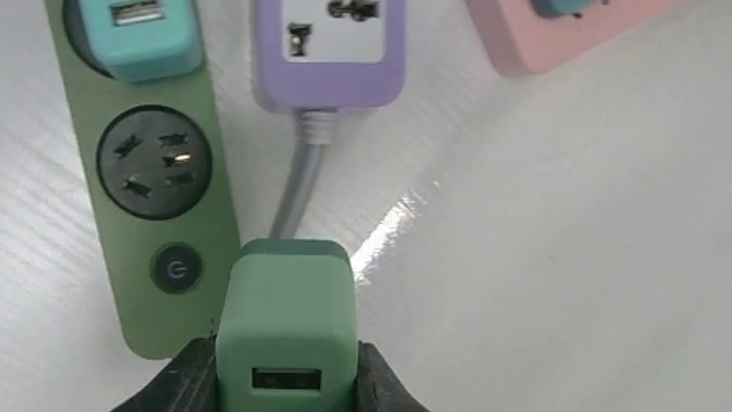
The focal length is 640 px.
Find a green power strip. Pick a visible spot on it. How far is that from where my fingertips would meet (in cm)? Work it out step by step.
Where the fingertips would meet: pixel (293, 350), depth ≈ 15.0 cm
Green power strip: pixel (169, 241), depth ≈ 21.5 cm
Forward = object depth - fingertip depth = 21.5 - 15.0 = 6.5 cm
Right of the fingertips ≈ -4.4 cm
Down from the fingertips ≈ -2.9 cm
Distance = sqrt(forward^2 + right^2 + down^2) = sqrt(6.5^2 + (-4.4)^2 + (-2.9)^2) = 8.4 cm
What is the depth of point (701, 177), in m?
0.272
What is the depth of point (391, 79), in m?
0.212
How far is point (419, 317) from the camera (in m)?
0.266
